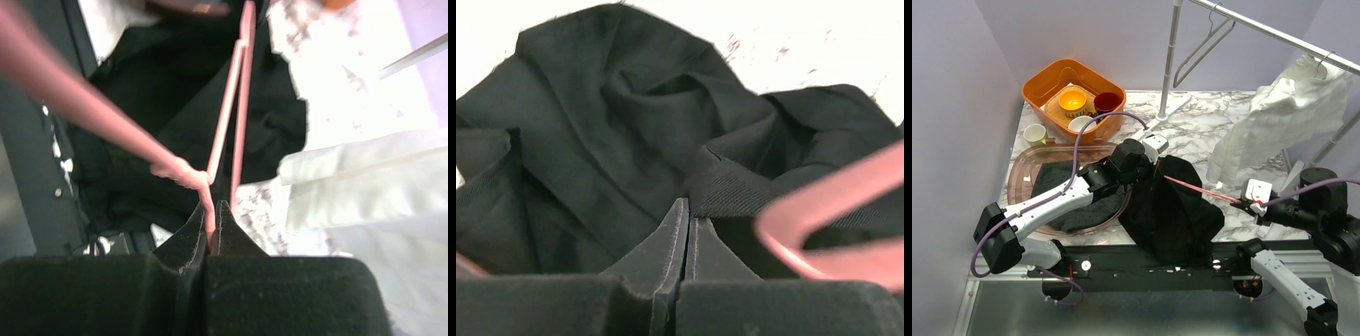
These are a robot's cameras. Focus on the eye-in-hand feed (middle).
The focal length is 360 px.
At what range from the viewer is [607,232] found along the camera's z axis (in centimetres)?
30.0

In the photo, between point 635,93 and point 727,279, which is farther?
point 635,93

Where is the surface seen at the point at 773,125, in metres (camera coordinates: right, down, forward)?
(0.084, -0.038, 0.319)

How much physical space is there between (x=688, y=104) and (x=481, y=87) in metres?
0.182

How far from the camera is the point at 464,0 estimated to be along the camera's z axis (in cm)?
33.7

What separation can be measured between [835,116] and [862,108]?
3.2 centimetres

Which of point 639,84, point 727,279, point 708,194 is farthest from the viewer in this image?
point 639,84

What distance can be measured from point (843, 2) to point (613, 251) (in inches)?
14.81

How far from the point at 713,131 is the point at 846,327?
0.290 m

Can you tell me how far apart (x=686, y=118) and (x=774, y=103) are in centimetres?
9.2

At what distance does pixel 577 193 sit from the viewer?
30.5cm

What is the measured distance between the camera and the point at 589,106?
323mm

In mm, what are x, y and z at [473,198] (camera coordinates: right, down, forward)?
(-135, 20, 247)

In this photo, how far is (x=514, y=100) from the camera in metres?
0.332

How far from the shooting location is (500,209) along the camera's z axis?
0.829ft

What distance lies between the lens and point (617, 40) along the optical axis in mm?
344

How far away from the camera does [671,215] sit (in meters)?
0.126

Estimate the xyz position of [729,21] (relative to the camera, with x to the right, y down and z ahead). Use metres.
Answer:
(0.053, -0.156, 0.379)

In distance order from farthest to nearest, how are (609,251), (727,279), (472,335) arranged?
(609,251)
(727,279)
(472,335)

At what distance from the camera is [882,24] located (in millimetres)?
413

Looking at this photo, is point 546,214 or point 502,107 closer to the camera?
point 546,214

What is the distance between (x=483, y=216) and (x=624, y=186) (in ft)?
0.347

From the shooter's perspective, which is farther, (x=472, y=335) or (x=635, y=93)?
(x=635, y=93)
